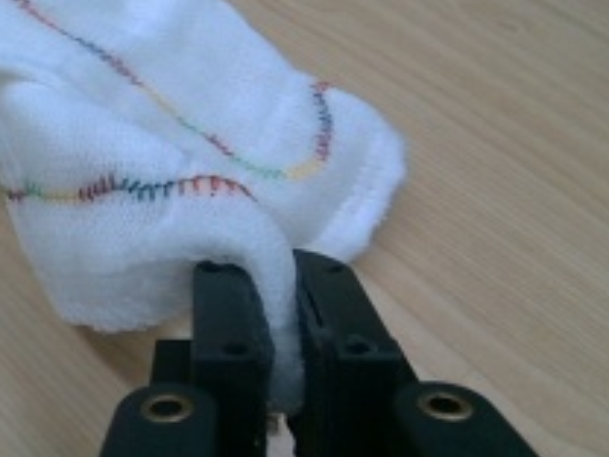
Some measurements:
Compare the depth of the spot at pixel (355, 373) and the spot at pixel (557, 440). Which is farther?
spot at pixel (557, 440)

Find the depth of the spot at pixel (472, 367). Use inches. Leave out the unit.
7.3

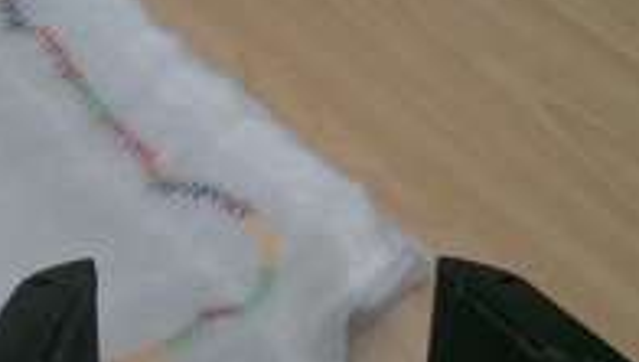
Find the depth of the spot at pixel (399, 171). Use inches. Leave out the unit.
7.9

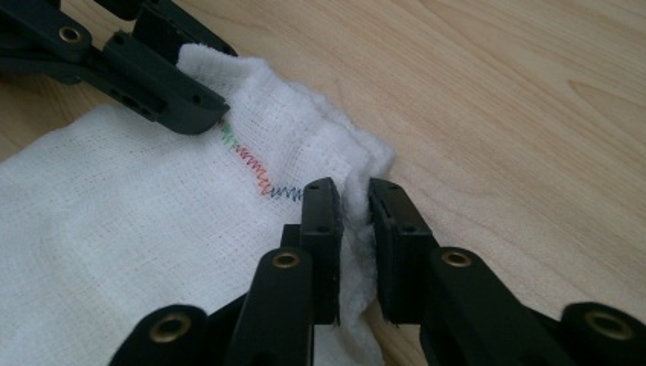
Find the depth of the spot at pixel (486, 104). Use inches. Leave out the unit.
5.1

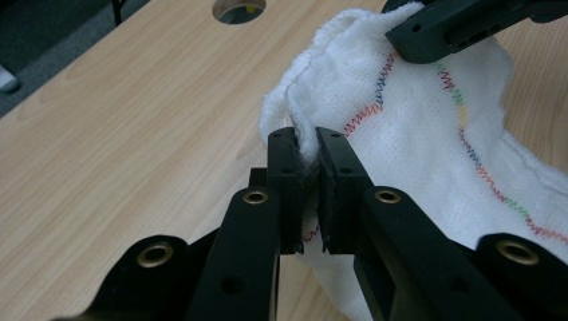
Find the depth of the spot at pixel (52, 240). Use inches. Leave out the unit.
6.9

